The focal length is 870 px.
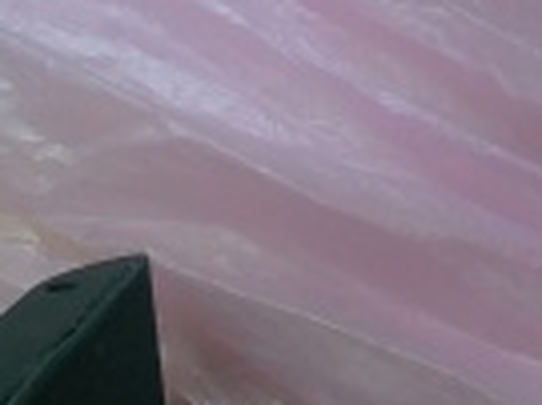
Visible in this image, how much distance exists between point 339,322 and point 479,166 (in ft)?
0.086

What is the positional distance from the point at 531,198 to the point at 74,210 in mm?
54

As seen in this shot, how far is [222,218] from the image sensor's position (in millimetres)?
105

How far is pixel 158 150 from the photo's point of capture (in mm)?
109

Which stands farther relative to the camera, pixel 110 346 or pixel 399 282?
pixel 399 282

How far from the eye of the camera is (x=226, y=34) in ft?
0.401

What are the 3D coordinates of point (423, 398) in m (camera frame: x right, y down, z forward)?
(0.018, 0.024, 0.103)

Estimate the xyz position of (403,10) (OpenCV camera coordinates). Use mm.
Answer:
(18, -26, 119)

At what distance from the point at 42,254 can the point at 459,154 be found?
0.169 feet

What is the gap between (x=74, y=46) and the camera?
12.7cm

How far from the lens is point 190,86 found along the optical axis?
116 millimetres

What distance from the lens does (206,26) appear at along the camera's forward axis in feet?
0.406

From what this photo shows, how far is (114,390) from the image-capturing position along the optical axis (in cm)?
8.2

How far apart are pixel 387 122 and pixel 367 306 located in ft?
0.076

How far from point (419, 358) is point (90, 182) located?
0.045 m

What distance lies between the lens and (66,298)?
85 millimetres

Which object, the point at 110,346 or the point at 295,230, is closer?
the point at 110,346

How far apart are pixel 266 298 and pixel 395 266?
0.017m

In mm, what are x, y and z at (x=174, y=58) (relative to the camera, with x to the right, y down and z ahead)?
(-12, -19, 120)

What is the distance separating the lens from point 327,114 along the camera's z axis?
11.0 cm
